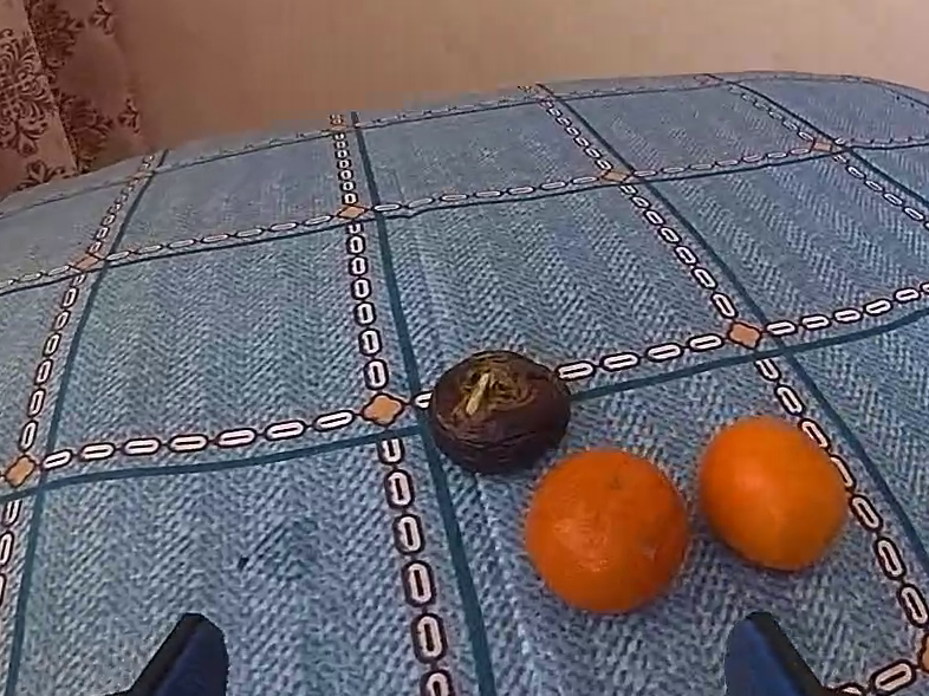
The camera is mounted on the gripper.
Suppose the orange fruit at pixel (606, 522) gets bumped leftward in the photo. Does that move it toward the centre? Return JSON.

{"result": "yes"}

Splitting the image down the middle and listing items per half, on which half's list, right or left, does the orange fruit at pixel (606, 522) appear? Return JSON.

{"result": "right"}

